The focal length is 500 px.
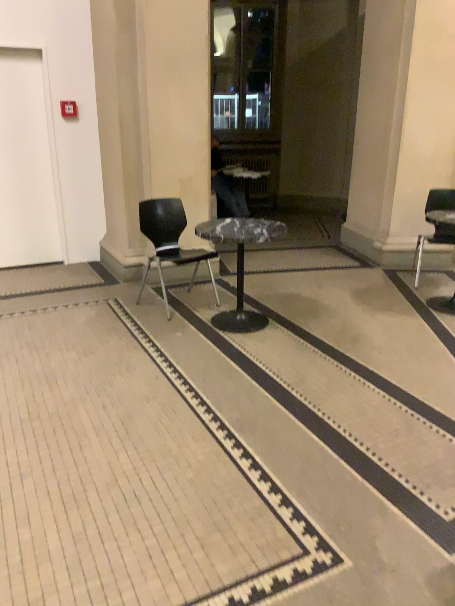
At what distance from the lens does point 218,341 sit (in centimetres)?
338

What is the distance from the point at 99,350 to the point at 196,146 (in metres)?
2.12

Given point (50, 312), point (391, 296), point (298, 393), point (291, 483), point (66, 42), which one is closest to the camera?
point (291, 483)

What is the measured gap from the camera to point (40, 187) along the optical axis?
16.1 ft

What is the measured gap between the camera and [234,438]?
92.4 inches

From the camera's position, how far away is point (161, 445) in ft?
7.56

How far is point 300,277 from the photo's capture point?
15.3 feet

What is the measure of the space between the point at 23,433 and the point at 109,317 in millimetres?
1443

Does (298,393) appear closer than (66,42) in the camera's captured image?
Yes

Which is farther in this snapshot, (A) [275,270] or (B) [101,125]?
(A) [275,270]

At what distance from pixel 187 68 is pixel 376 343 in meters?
2.70

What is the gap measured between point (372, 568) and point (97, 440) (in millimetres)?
1294

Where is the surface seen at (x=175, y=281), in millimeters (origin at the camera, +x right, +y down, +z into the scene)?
(-465, -133, 4578)

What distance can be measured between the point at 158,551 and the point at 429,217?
149 inches

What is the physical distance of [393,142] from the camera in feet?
16.0

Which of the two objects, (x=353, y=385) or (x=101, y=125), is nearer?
(x=353, y=385)

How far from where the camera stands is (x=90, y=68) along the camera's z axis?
4723 millimetres

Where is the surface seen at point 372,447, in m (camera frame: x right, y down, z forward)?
(0.66, 0.69, 2.30)

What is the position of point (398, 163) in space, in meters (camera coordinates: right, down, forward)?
(1.67, -1.30, 4.91)

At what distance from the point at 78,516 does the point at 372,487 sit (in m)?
1.16

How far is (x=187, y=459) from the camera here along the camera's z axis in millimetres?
2207

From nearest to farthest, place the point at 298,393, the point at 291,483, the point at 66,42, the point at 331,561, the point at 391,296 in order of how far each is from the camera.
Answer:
the point at 331,561
the point at 291,483
the point at 298,393
the point at 391,296
the point at 66,42

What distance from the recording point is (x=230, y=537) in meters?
1.80
